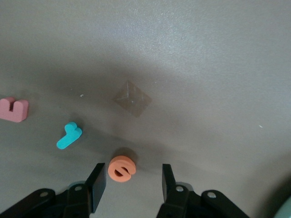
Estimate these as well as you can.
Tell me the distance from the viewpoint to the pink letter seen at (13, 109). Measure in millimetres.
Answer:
150 millimetres
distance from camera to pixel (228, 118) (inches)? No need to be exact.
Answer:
7 inches
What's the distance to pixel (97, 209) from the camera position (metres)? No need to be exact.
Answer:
0.19 metres
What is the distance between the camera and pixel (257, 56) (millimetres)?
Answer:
155 millimetres
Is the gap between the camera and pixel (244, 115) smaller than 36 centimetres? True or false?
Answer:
true
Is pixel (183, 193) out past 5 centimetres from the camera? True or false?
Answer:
true
